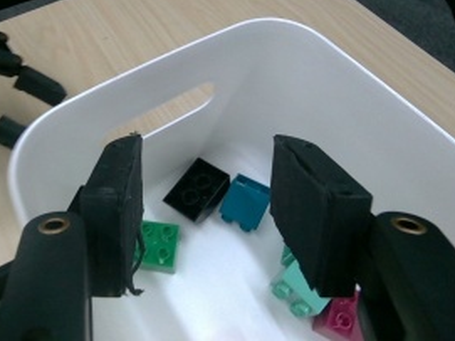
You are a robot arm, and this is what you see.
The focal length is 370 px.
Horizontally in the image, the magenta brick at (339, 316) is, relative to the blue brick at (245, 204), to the right.
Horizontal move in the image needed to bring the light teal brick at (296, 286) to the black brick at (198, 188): left.
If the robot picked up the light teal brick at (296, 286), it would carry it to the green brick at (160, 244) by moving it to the left in the frame.
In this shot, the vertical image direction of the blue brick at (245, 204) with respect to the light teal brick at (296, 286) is up.
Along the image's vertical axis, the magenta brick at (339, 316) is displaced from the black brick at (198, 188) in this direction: down.
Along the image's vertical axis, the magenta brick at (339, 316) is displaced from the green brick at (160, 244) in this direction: down.
